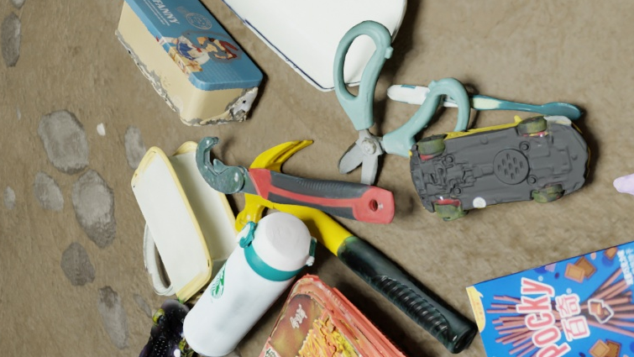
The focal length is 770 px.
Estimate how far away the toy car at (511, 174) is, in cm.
62.2
